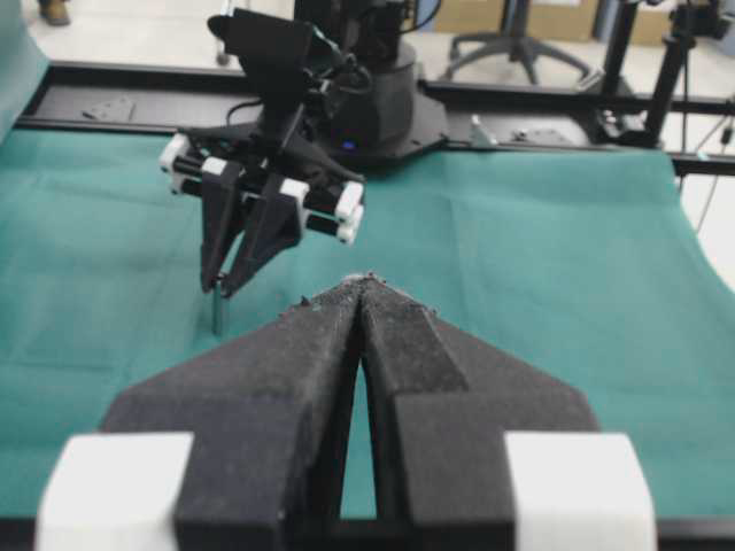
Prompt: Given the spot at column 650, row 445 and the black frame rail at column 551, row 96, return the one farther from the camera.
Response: The black frame rail at column 551, row 96.

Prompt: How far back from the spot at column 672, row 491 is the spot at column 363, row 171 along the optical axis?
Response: 28.6 cm.

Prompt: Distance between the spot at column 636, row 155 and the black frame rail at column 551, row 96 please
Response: 17.6 cm.

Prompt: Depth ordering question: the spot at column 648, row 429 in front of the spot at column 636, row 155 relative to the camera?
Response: Yes.

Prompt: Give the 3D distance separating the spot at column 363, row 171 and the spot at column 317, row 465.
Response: 65.4 cm.

